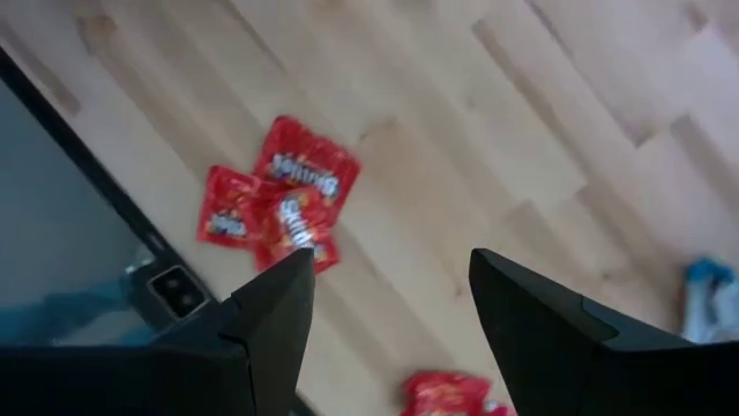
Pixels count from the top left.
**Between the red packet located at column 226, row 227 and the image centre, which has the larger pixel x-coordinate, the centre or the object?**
the centre

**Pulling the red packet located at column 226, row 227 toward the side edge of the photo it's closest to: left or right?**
left

